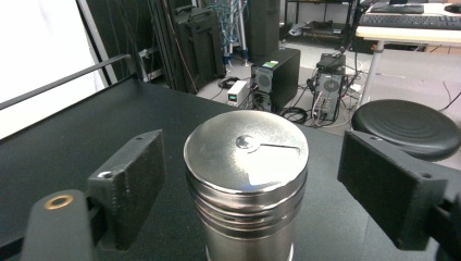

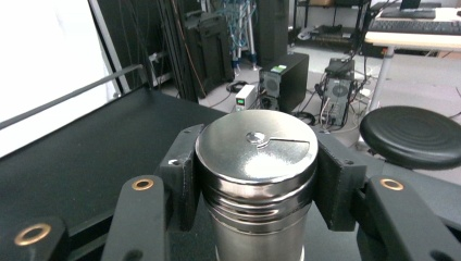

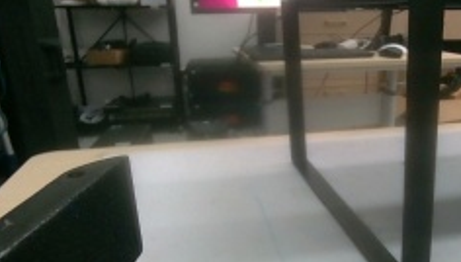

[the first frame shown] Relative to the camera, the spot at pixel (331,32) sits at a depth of 247cm.
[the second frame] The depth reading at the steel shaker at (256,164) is 7cm.
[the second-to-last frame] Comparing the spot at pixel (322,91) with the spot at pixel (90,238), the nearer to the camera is the spot at pixel (90,238).
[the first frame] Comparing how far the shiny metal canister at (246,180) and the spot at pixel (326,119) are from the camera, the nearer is the shiny metal canister at (246,180).
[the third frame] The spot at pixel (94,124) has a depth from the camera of 298cm.
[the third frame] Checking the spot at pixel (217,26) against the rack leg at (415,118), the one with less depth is the rack leg at (415,118).
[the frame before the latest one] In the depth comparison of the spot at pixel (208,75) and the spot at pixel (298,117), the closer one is the spot at pixel (298,117).
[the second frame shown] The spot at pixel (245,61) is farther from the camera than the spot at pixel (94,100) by 82cm.
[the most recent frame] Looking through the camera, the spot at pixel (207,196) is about 33cm away.
